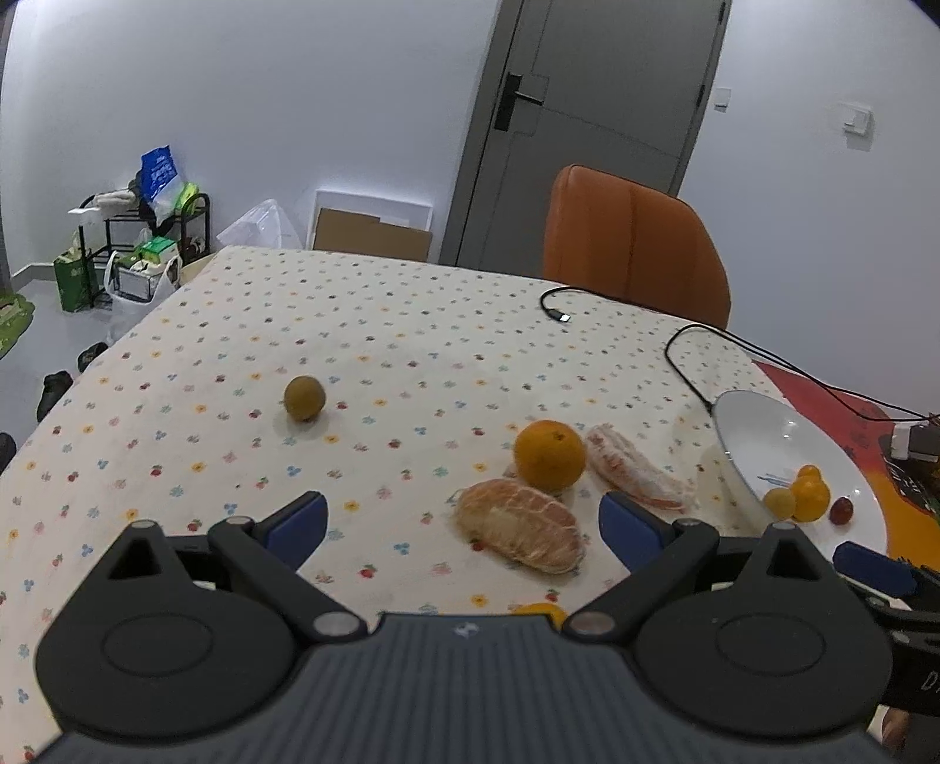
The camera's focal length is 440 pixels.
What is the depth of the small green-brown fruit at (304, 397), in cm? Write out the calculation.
Real size ≈ 2.9 cm
Endpoints: (304, 375), (304, 423)
Apparent size = 423 − 375 = 48 px
Depth = focal length × real size / apparent size = 440 × 2.9 / 48 = 26.6 cm
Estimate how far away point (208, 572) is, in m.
0.08
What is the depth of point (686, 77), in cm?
122.7
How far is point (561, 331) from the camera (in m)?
0.43
